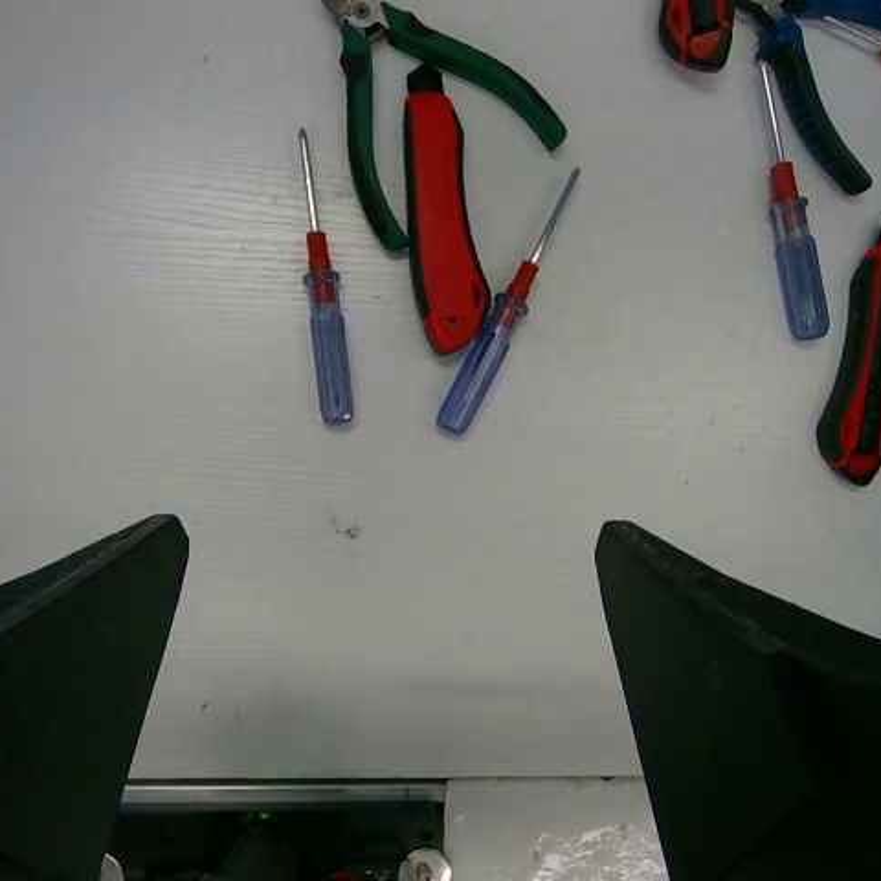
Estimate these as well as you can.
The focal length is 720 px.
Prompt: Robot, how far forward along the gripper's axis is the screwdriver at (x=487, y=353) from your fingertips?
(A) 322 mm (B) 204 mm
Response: (B) 204 mm

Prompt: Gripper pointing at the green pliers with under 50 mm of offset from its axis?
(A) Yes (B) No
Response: (A) Yes

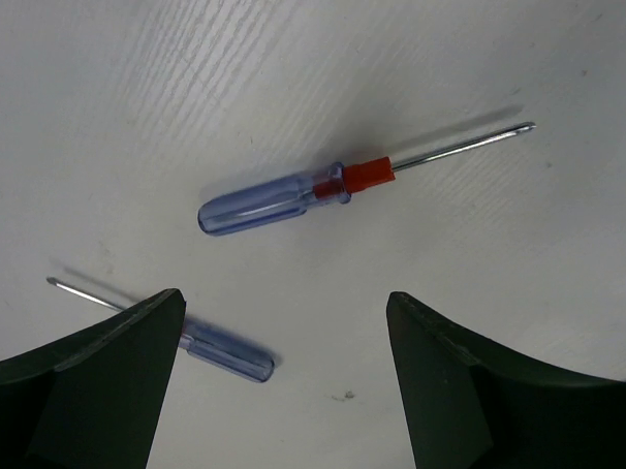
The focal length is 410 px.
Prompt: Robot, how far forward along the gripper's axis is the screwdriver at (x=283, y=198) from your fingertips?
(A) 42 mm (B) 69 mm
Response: (B) 69 mm

